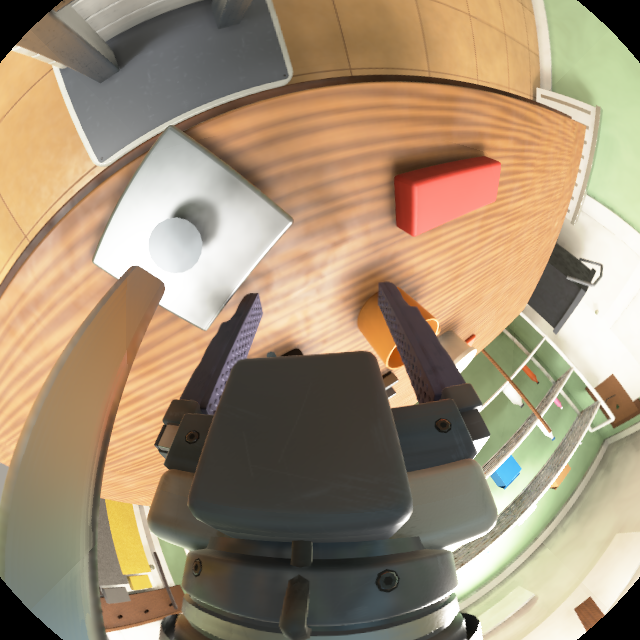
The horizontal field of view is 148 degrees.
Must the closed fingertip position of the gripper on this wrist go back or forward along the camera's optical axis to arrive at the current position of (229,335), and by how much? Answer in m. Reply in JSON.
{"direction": "back", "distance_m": 0.048}

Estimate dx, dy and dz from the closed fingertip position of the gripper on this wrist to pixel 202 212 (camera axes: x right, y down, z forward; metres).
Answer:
(-0.060, -0.040, -0.059)

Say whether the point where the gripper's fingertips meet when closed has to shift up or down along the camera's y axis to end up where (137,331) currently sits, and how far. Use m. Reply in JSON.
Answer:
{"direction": "down", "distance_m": 0.017}

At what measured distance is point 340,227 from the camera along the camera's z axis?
0.18 meters

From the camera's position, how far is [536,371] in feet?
7.68

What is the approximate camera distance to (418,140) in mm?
150

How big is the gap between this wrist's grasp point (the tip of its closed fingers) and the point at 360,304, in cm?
9.3

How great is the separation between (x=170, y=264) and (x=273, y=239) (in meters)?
0.06

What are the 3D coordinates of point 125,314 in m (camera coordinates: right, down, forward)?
(-0.042, -0.001, 0.042)

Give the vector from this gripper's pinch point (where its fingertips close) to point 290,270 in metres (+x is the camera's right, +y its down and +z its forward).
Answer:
(-0.022, -0.022, 0.016)

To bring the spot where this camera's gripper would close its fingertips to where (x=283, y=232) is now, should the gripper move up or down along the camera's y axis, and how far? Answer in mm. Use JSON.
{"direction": "up", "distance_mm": 33}

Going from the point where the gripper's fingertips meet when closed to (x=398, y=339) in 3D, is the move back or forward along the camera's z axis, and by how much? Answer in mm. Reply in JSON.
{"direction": "back", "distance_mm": 46}

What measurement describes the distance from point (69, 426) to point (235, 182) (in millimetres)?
121

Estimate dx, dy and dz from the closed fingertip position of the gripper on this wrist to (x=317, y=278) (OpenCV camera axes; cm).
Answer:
(-0.1, -1.9, 3.4)

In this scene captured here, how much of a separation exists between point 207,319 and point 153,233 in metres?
0.07

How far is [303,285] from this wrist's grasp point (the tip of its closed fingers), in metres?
0.04

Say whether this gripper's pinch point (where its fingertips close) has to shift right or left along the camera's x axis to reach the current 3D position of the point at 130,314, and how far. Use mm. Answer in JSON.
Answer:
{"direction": "left", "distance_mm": 41}

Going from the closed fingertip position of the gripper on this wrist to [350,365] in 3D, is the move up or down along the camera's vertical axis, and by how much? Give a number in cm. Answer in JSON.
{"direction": "down", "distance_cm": 2.4}

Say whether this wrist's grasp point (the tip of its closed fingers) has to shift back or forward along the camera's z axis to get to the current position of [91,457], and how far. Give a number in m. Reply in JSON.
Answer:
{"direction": "back", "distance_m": 0.149}

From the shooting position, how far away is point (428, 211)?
0.565 ft
